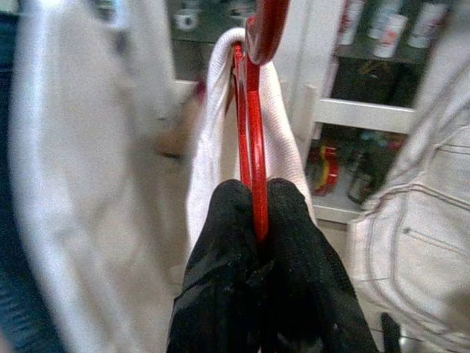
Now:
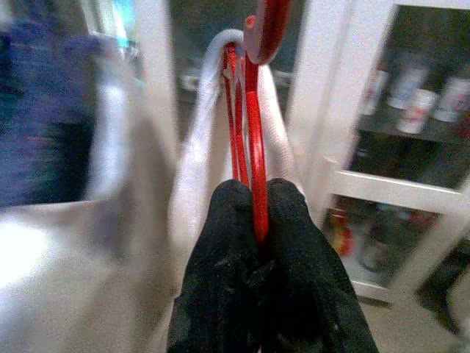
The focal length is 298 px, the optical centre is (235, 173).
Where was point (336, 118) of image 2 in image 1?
[316, 45]
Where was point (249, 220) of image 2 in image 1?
on the gripper
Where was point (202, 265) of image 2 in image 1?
on the gripper
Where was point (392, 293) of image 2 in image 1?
hidden
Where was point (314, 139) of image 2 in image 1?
[297, 67]
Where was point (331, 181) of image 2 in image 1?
[315, 109]
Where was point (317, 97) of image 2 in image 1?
[297, 25]
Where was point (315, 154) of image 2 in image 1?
[299, 82]
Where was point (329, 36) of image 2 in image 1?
out of view
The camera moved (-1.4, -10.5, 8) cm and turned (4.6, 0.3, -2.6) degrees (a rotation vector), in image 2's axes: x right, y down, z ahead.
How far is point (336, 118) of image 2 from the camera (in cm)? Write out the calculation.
Same point in image 1: (316, 45)
Lens distortion: small
With the camera's turn undone = (316, 45) rotated by (-4.6, -0.3, 2.6) degrees = (317, 76)
Shift in y = 76 - 118 = -42 px
Pixels from centre = 76 - 173 = -97 px
Depth = (focal length * move down - pixels from centre * move ahead) / shift = (298 * (-10.5) - (-97) * 8) / (-42) = (-3129 - (-776)) / (-42) = -2353 / (-42) = 56.0 cm
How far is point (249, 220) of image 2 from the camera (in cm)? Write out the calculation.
Same point in image 1: it moves with the camera, so can't triangulate
Estimated depth ~ 7.3 cm
